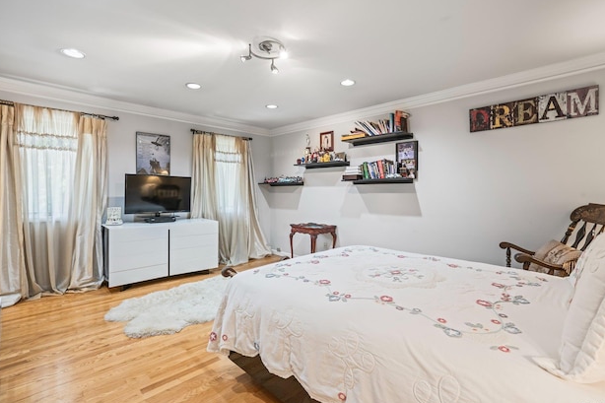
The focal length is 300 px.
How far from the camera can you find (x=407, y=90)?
349 cm

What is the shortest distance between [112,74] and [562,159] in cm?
449

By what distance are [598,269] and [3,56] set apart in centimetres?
429

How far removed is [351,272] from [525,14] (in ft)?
6.94

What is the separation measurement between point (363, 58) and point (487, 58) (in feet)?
3.65

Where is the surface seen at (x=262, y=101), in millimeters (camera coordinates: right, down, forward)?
(-531, -1325, 3948)

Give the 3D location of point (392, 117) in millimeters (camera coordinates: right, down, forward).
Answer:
(1153, -1073, 3811)

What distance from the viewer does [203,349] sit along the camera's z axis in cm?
237

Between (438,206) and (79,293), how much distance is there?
4.46 m

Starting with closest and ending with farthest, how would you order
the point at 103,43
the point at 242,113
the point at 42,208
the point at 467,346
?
the point at 467,346 < the point at 103,43 < the point at 42,208 < the point at 242,113

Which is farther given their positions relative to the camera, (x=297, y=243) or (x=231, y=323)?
(x=297, y=243)

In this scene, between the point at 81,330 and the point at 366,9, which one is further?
the point at 81,330

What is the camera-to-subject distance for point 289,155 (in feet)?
17.8

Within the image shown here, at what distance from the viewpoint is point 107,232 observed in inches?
145

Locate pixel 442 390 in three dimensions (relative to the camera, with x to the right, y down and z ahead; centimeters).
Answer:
(48, 64, 103)

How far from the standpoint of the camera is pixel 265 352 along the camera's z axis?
5.36 ft

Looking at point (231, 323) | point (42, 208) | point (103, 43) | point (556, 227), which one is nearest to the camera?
point (231, 323)

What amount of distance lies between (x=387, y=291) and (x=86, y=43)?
2.94m

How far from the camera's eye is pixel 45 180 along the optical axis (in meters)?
3.46

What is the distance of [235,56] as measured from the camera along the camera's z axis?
263 centimetres

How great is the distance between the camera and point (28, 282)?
11.0 feet

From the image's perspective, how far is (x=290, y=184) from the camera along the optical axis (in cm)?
526

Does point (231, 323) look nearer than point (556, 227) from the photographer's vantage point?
Yes
